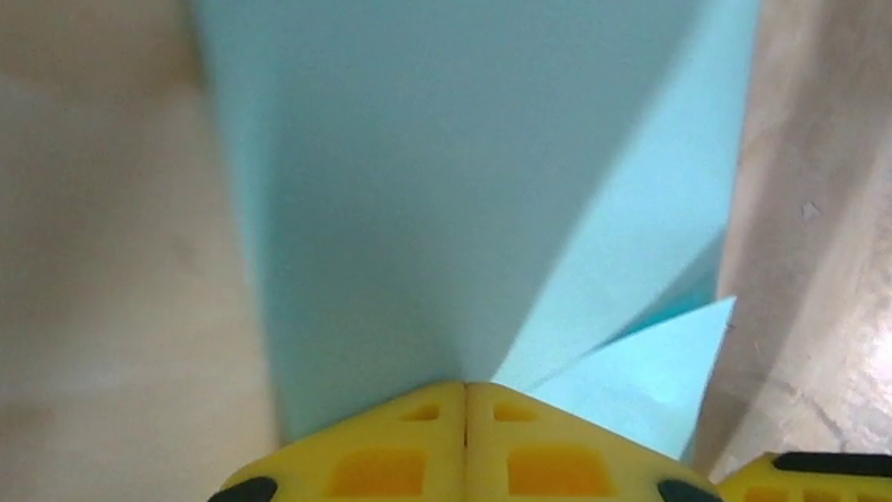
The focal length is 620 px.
Question: In gripper-forward terms, how far away is the paper near (478, 14) from the tips? [m] Return JSON.
Answer: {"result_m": 0.014}

Question: Compute the up-down displacement of the paper near (478, 14) from the gripper's pointing axis in the tool frame. [m] Return JSON. Count up as positive.
Answer: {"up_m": 0.057}

